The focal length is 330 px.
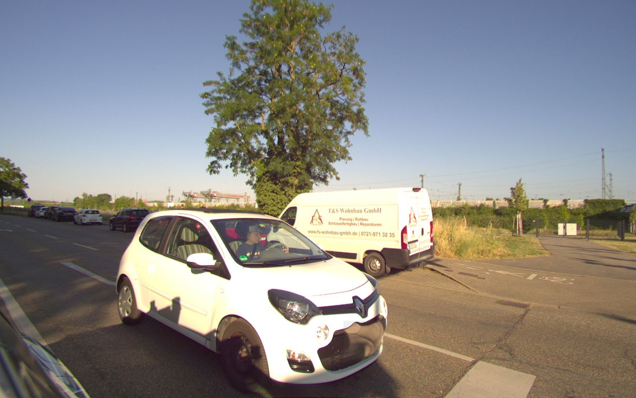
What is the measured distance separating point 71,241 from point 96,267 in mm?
9143

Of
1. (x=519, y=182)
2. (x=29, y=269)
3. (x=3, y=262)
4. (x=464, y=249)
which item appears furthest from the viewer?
(x=519, y=182)

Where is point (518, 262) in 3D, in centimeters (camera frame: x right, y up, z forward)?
(739, -225, 1186)

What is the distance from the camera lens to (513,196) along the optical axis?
32.7 metres

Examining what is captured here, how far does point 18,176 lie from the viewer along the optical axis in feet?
226

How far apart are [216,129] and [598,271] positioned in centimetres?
1908

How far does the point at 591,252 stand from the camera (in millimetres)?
16761

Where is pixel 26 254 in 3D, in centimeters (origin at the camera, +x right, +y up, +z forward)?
(-895, -171, 1032)

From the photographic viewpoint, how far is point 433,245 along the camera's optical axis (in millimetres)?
9987

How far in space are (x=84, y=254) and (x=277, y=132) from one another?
1406 centimetres

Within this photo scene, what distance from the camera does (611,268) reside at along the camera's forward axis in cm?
1095

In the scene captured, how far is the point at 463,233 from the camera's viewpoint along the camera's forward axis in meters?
14.5

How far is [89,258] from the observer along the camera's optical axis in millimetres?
9946

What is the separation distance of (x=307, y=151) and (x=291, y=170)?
10.0 feet

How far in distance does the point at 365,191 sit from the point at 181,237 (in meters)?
6.32

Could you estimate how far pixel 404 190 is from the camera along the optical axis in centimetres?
881

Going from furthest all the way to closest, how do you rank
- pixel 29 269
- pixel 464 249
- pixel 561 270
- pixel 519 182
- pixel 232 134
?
1. pixel 519 182
2. pixel 232 134
3. pixel 464 249
4. pixel 561 270
5. pixel 29 269

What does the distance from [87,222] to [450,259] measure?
31.1 meters

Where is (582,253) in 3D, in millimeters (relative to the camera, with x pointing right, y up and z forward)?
(12753, -2572, 15640)

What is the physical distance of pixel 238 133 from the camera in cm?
2289

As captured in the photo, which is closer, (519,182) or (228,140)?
(228,140)

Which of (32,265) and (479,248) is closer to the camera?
(32,265)

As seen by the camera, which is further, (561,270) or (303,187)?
(303,187)
